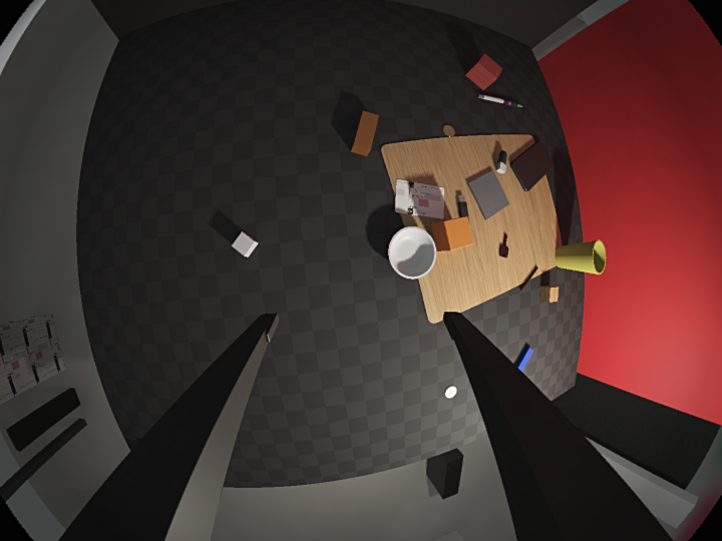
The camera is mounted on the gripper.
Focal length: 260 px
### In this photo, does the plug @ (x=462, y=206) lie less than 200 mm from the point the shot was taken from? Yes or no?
no

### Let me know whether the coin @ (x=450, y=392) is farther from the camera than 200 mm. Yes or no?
yes

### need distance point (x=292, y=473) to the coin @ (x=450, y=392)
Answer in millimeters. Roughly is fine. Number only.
336

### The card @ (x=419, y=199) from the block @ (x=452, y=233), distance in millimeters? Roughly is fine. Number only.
80

